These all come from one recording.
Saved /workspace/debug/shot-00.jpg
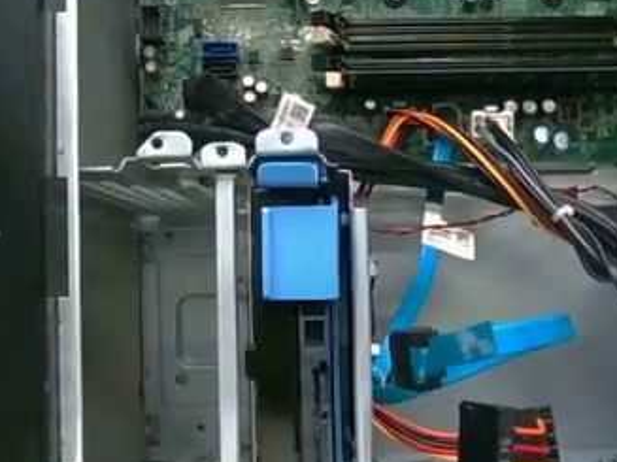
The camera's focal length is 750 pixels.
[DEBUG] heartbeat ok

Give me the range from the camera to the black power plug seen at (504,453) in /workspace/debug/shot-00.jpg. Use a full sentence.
Along the camera's viewing axis, the black power plug seen at (504,453) in /workspace/debug/shot-00.jpg is 7.1 inches out.
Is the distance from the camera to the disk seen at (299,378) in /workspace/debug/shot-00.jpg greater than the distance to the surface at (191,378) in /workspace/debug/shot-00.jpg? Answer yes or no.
No.
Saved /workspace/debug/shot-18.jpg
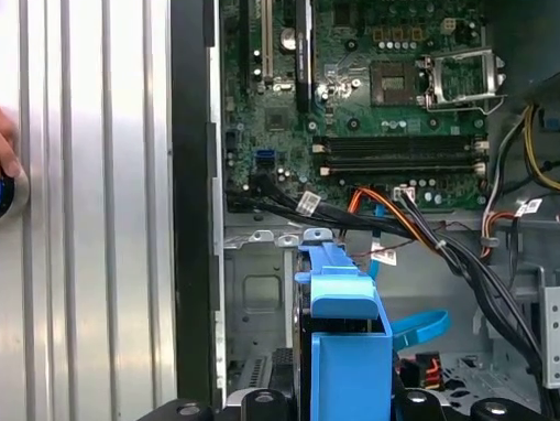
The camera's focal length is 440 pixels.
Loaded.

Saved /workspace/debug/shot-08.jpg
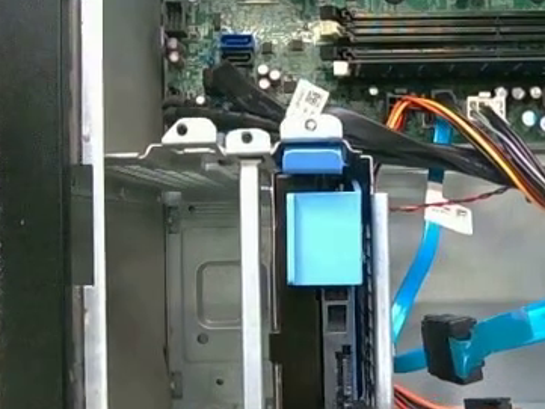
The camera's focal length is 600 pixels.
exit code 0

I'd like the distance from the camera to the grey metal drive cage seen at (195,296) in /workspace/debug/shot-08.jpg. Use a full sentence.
The grey metal drive cage seen at (195,296) in /workspace/debug/shot-08.jpg sits 12.8 inches from the camera.
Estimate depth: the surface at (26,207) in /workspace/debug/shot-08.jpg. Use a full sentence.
The surface at (26,207) in /workspace/debug/shot-08.jpg lies at roughly 6.2 inches from the camera.
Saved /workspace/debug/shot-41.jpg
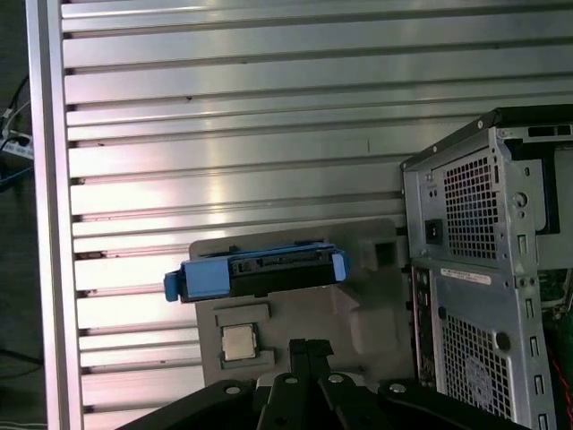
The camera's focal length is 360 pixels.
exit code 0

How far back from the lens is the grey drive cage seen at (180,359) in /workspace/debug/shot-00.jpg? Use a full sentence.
The grey drive cage seen at (180,359) in /workspace/debug/shot-00.jpg appears at a camera distance of 14.3 inches.
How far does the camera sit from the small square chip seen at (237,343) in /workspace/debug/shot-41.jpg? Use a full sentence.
The distance from the camera to the small square chip seen at (237,343) in /workspace/debug/shot-41.jpg is 14.0 inches.
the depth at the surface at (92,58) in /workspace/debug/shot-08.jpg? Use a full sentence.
The depth of the surface at (92,58) in /workspace/debug/shot-08.jpg is 6.5 inches.
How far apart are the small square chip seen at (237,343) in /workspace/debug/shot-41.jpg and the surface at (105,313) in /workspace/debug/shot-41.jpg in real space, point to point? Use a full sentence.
The real-world distance between the small square chip seen at (237,343) in /workspace/debug/shot-41.jpg and the surface at (105,313) in /workspace/debug/shot-41.jpg is approximately 5.7 inches.
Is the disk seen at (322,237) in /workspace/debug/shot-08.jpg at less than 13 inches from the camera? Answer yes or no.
Yes.
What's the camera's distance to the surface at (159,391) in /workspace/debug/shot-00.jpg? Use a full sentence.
The camera sees the surface at (159,391) in /workspace/debug/shot-00.jpg at a depth of 14.3 inches.
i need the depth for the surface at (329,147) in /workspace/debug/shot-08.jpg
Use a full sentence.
The surface at (329,147) in /workspace/debug/shot-08.jpg is at a depth of 6.7 inches.
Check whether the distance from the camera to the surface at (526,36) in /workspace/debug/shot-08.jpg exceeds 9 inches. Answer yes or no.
Yes.
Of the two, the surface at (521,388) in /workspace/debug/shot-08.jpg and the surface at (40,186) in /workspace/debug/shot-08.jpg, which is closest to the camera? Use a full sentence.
Comparing how far the surface at (521,388) in /workspace/debug/shot-08.jpg and the surface at (40,186) in /workspace/debug/shot-08.jpg are from the camera, the nearer is the surface at (40,186) in /workspace/debug/shot-08.jpg.
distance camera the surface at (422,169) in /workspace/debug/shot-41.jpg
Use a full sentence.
The z-distance from the camera to the surface at (422,169) in /workspace/debug/shot-41.jpg is 14.0 inches.
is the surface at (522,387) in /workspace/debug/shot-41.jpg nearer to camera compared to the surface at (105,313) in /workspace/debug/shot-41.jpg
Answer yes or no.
Yes.
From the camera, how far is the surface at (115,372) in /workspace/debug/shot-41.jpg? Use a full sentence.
The depth of the surface at (115,372) in /workspace/debug/shot-41.jpg is 14.6 inches.
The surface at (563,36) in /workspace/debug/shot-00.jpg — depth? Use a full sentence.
Relative to the camera, the surface at (563,36) in /workspace/debug/shot-00.jpg sits at a depth of 13.6 inches.
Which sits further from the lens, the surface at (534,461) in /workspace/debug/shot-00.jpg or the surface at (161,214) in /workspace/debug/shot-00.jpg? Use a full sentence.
Comparing the surface at (161,214) in /workspace/debug/shot-00.jpg with the surface at (534,461) in /workspace/debug/shot-00.jpg, the object at greater depth is the surface at (161,214) in /workspace/debug/shot-00.jpg.
